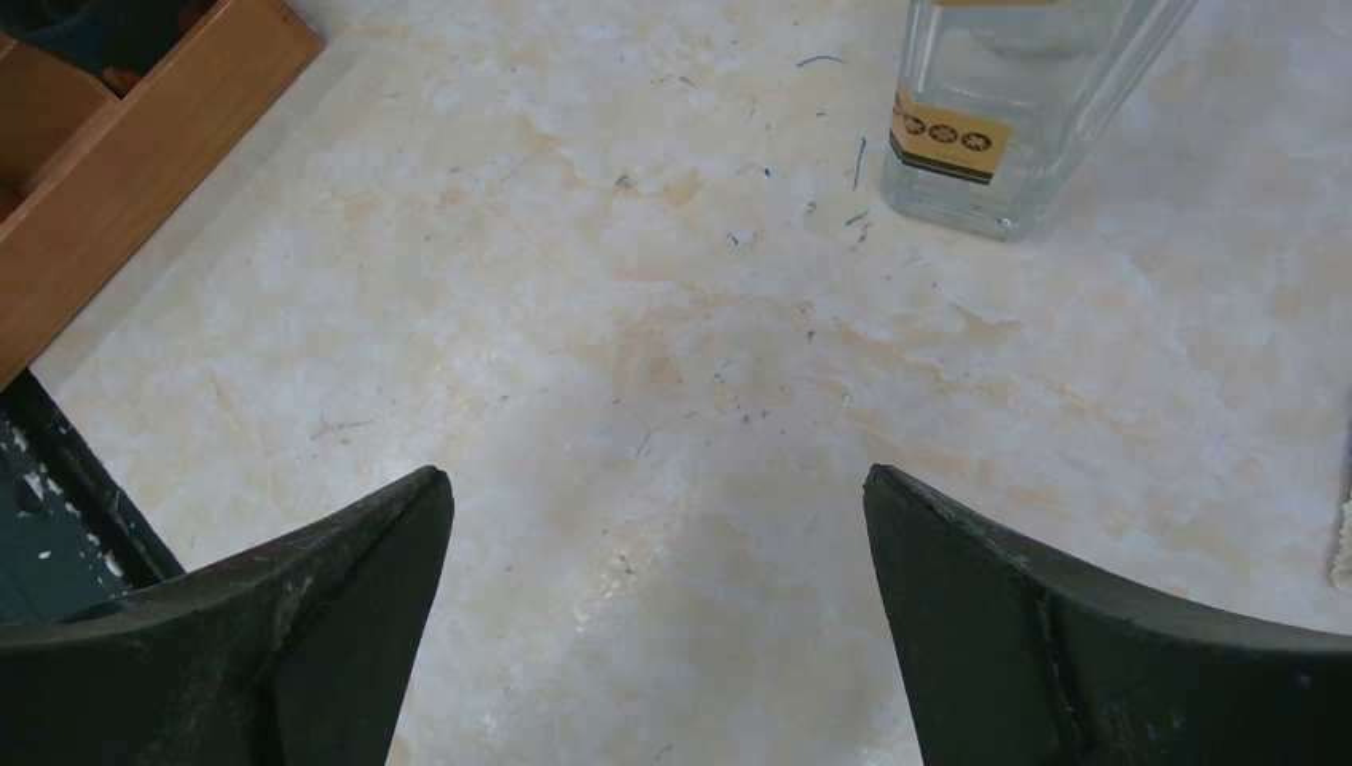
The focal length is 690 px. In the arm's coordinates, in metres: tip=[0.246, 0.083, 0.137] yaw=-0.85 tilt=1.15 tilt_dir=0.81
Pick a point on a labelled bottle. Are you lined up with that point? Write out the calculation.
Labelled bottle: at (1021, 67)
Going straight down, the gripper lands at: (719, 527)
Offset right in the picture ≈ 0.094 m
Offset up in the picture ≈ 0.113 m
Picture right, in the arm's axes = (cos(yaw), sin(yaw)) = (cos(-0.85), sin(-0.85)) = (0.660, -0.751)
Picture up, in the arm's axes = (-sin(yaw), cos(yaw)) = (0.751, 0.660)
Move = offset right × picture right + offset up × picture up = 0.094 × (0.660, -0.751) + 0.113 × (0.751, 0.660) = (0.147, 0.004) m
Goal = tip + move = (0.246, 0.083) + (0.147, 0.004) = (0.393, 0.087) m
Distance to move = √(0.147² + 0.004²) = 0.147 m
Lined up (within 0.02 m)? 0.147 ≥ 0.02, so no
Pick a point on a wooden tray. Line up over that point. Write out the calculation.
Wooden tray: at (106, 158)
Going straight down, the gripper lands at: (719, 527)
Offset right in the picture ≈ -0.284 m
Offset up in the picture ≈ 0.168 m
Picture right, in the arm's axes = (cos(yaw), sin(yaw)) = (cos(-0.85), sin(-0.85)) = (0.660, -0.751)
Picture up, in the arm's axes = (-sin(yaw), cos(yaw)) = (0.751, 0.660)
Move = offset right × picture right + offset up × picture up = -0.284 × (0.660, -0.751) + 0.168 × (0.751, 0.660) = (-0.061, 0.324) m
Goal = tip + move = (0.246, 0.083) + (-0.061, 0.324) = (0.185, 0.407) m
Distance to move = √((-0.061)² + 0.324²) = 0.330 m
Lined up already (within 0.02 m)? 0.330 ≥ 0.02, so no
